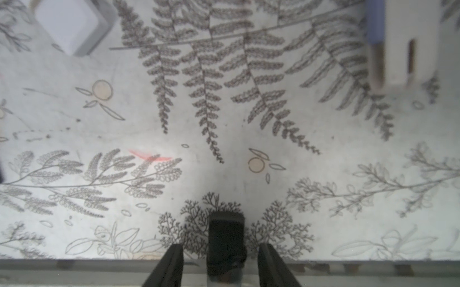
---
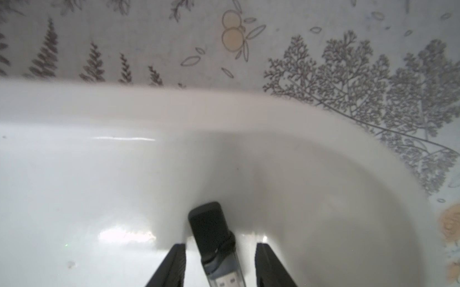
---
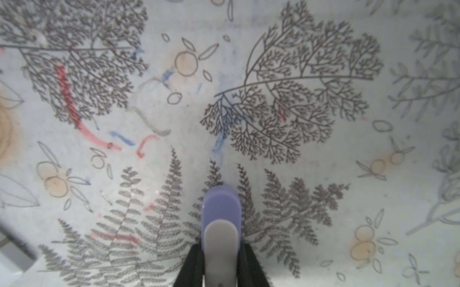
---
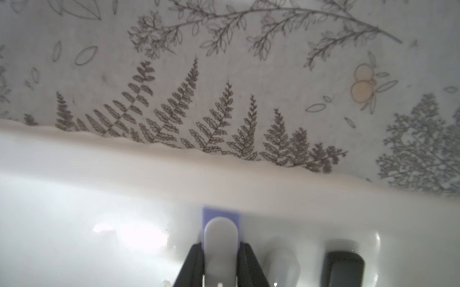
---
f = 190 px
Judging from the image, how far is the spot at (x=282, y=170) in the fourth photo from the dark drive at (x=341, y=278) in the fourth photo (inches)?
2.3
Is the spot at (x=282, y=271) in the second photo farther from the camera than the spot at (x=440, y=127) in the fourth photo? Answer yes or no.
No.
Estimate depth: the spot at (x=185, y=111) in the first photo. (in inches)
3.1
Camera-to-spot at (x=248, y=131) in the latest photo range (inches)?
3.6
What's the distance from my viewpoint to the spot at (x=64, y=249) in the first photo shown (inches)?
4.0
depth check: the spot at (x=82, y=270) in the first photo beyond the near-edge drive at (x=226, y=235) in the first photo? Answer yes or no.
Yes.
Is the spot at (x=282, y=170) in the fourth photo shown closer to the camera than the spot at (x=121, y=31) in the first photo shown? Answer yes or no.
No.
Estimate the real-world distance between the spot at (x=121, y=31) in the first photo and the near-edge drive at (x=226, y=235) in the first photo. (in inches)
3.7
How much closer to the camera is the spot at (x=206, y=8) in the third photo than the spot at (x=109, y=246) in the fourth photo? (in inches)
0.8
